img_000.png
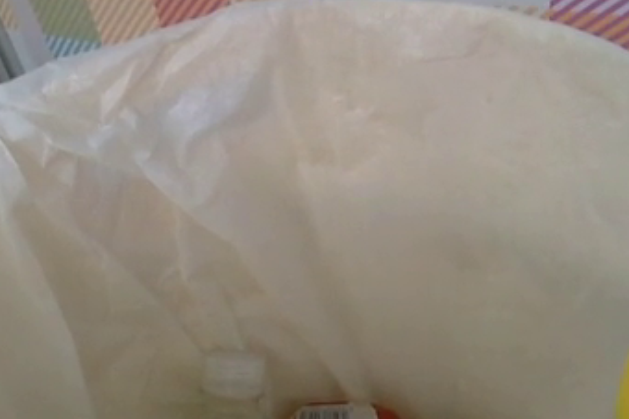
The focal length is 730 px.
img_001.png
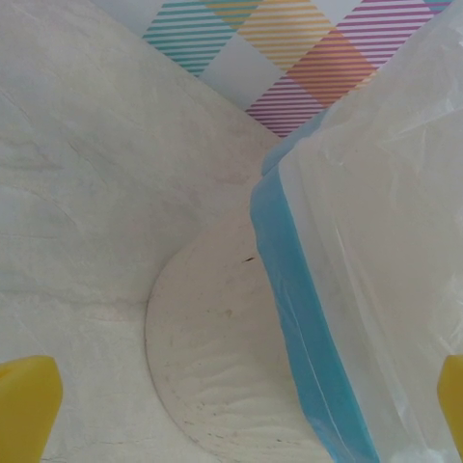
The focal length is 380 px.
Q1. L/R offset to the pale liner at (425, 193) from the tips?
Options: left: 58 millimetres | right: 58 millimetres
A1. right: 58 millimetres

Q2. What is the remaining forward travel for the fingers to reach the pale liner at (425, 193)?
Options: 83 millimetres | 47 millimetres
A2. 47 millimetres

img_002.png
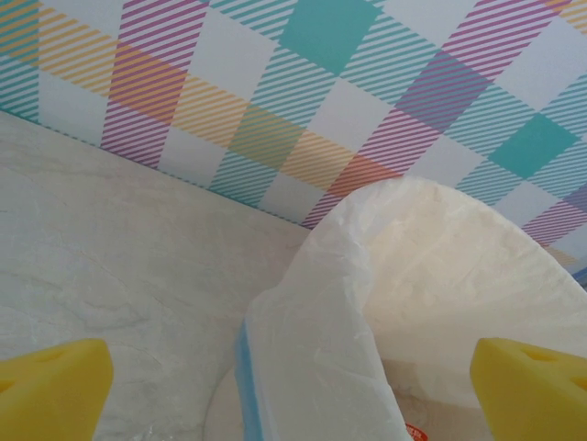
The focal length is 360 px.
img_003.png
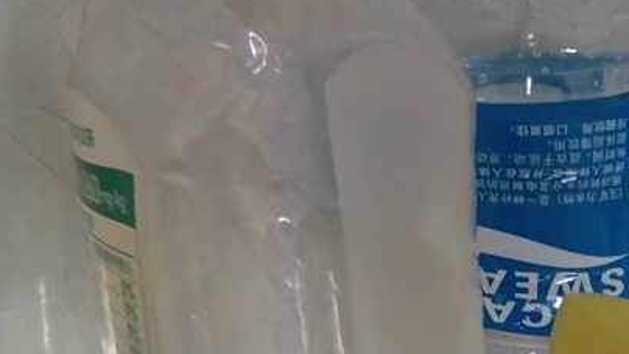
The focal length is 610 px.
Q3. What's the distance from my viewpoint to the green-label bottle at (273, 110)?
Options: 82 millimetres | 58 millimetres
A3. 82 millimetres

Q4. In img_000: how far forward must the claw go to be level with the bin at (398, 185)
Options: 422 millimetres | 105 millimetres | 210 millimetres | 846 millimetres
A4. 210 millimetres

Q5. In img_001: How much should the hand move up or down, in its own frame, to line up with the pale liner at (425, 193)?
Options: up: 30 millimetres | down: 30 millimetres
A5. up: 30 millimetres

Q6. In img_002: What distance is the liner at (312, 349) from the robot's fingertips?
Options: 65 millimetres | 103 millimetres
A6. 65 millimetres

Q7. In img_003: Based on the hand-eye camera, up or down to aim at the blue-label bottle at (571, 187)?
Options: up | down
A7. up

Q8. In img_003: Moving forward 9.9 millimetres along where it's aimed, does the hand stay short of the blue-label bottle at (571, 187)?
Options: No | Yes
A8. Yes

